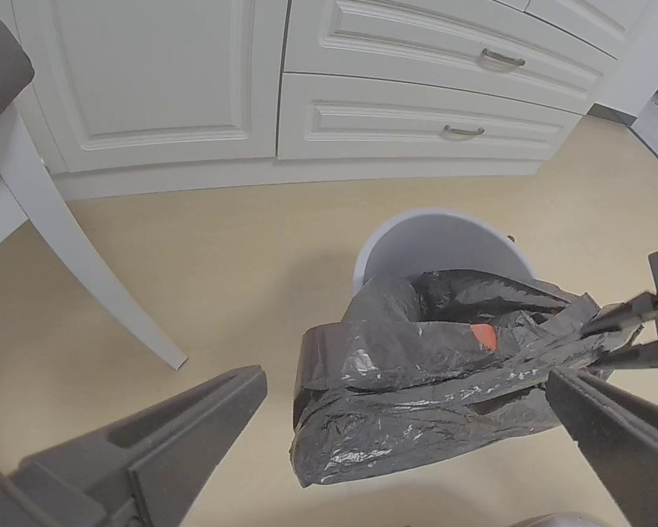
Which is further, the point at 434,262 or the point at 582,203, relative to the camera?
the point at 582,203

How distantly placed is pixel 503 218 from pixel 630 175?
1.095 metres

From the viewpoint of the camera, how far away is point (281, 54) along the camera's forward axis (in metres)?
0.412

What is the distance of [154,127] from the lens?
0.477 m

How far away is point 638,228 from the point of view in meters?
0.798

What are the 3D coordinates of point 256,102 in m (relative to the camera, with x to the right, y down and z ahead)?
(-0.130, -0.259, 0.478)

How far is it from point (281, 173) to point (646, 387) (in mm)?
996

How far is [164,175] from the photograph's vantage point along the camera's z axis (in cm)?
57.5

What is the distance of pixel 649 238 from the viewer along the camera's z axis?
30.64 inches

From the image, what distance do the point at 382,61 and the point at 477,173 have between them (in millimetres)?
475

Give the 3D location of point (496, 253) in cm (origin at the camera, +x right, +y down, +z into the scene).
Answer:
(21.3, -0.8, 36.0)

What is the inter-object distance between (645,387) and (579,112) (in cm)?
75.4

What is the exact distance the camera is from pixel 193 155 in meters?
0.545

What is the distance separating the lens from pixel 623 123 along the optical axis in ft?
4.707

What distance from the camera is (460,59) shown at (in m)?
0.447

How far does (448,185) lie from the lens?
747 mm

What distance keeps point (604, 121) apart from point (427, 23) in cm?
194.3

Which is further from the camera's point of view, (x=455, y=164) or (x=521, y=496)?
(x=455, y=164)

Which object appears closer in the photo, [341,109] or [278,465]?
[278,465]

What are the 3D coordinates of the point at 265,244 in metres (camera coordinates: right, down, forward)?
(-0.119, -0.034, 0.590)

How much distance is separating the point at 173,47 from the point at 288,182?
0.354 meters
